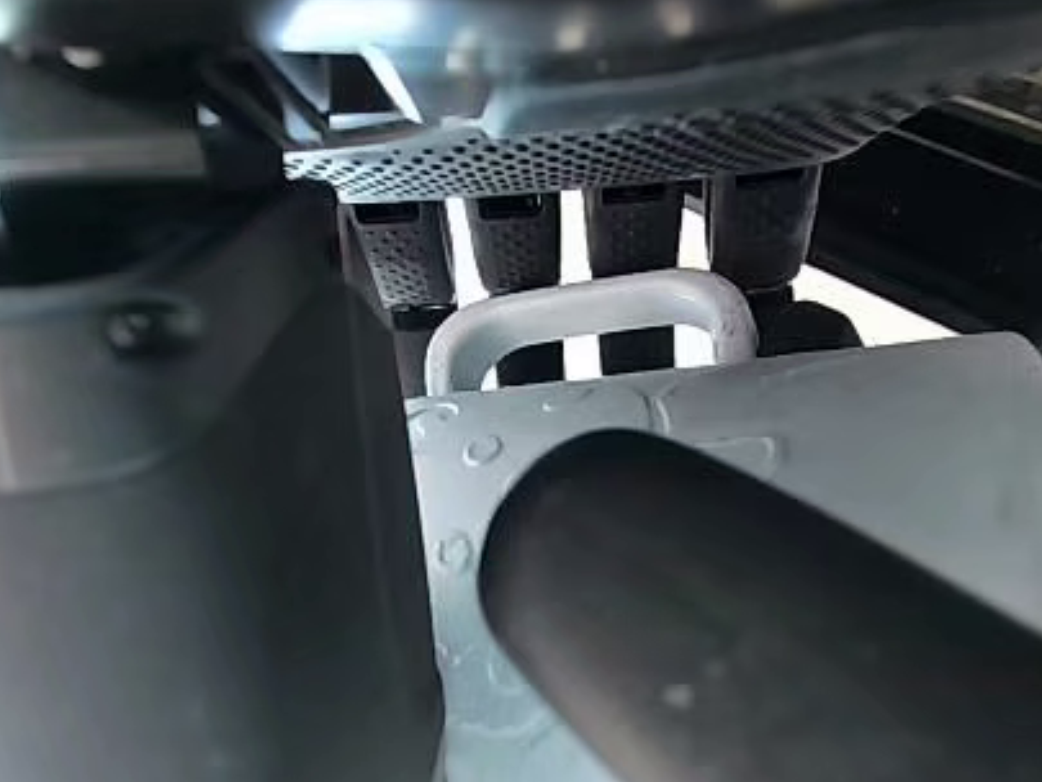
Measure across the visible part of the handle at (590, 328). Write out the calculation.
True span ≈ 5.3 cm
Edge pixels: (431, 346), (751, 311)
Span in pixels = √((751 - 431)² + (346 - 311)²) = 322 px
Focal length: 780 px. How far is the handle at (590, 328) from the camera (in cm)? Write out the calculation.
Distance from the camera = focal length · true span / span in pixels = 780 · 5.3 / 322 = 12.8 cm
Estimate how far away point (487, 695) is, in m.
0.074
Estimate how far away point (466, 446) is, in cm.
8.8
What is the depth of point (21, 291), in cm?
3.9
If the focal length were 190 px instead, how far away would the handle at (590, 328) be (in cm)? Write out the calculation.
Distance from the camera = focal length · true span / span in pixels = 190 · 5.3 / 322 = 3.1 cm
